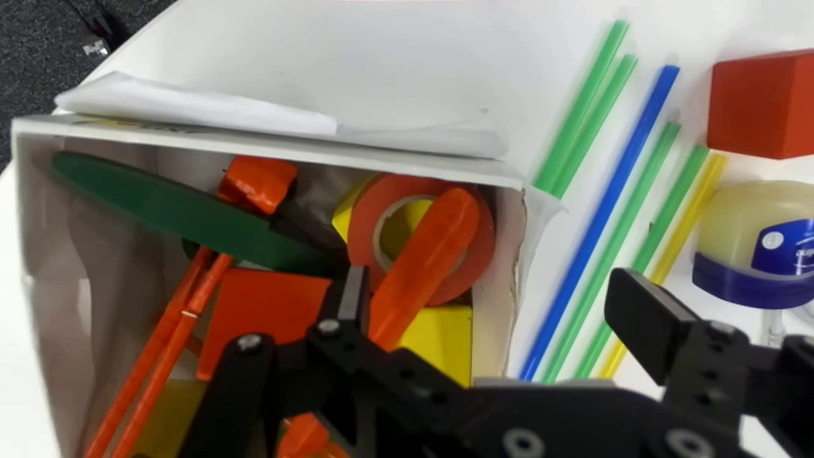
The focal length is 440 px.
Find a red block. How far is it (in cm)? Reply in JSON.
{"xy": [761, 99], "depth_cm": 22.3}
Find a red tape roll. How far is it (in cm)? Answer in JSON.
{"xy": [391, 189], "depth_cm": 18.5}
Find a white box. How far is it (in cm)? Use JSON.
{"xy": [103, 266], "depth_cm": 19.4}
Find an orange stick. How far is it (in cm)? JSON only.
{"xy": [442, 237], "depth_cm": 16.4}
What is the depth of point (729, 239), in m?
0.252
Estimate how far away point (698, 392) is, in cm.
8.5
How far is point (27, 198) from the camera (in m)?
0.150
